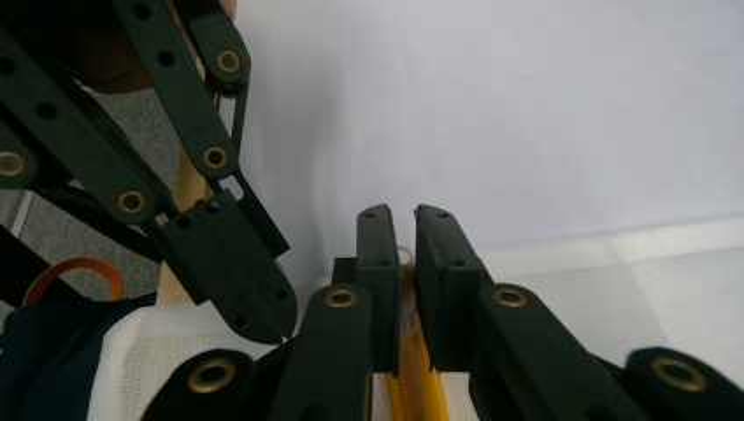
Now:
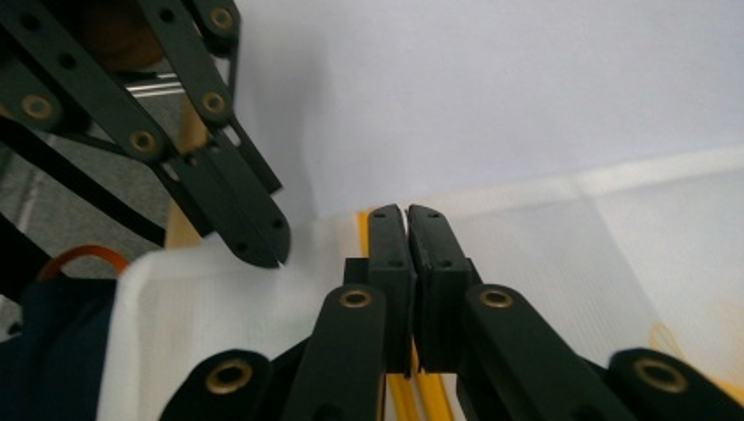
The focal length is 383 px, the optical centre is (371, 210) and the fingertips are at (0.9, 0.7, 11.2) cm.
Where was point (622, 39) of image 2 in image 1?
[663, 79]
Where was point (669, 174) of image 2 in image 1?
[715, 240]
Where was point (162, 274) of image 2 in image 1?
[151, 333]
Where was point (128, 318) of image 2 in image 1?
[111, 384]
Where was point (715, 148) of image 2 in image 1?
out of view
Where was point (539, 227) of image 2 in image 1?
[570, 296]
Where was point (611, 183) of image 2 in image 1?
[651, 248]
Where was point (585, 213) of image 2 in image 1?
[620, 280]
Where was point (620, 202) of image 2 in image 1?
[660, 270]
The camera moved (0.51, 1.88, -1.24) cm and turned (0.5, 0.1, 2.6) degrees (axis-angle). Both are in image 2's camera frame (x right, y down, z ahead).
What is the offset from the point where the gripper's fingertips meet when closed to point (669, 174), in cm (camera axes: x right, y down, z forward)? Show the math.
In image 1: (715, 240)
Lens distortion: small
With the camera's turn undone = (715, 240) rotated by (-0.5, -0.1, -2.6) degrees = (715, 228)
Parallax in y = 228 - 174 = 54 px
Pixels from centre = 228 - 210 = 18 px
Depth = (focal length * move down - pixels from centre * move ahead) / parallax = (383 * 1.88 - 18 * (-1.24)) / 54 = (720.04 - (-22.32)) / 54 = 742.36 / 54 = 13.7 cm
Right of the camera = (x - centre x) * depth / focal length = (669 - 371) * 13.7 / 383 = 10.7 cm
Down from the camera = (y - centre y) * depth / focal length = (174 - 210) * 13.7 / 383 = -1.3 cm
Offset = (right, down, depth) - fingertips = (10.7, -1.3, 13.7) - (0.9, 0.7, 11.2) = (9.8, -2.0, 2.5) cm
Between the fingers? no
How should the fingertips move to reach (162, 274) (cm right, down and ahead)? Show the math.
In image 1: (151, 333)
Lens distortion: small
With the camera's turn undone = (151, 333) rotated by (-0.5, -0.1, -2.6) degrees = (155, 347)
Parallax in y = 347 - 274 = 73 px
Pixels from centre = 347 - 210 = 137 px
Depth = (focal length * move down - pixels from centre * move ahead) / parallax = (383 * 1.88 - 137 * (-1.24)) / 73 = (720.04 - (-169.88)) / 73 = 889.92 / 73 = 12.2 cm
Right of the camera = (x - centre x) * depth / focal length = (162 - 371) * 12.2 / 383 = -6.7 cm
Down from the camera = (y - centre y) * depth / focal length = (274 - 210) * 12.2 / 383 = 2.0 cm
Offset = (right, down, depth) - fingertips = (-6.7, 2.0, 12.2) - (0.9, 0.7, 11.2) = (-7.6, 1.3, 1.0) cm
Between the fingers? no
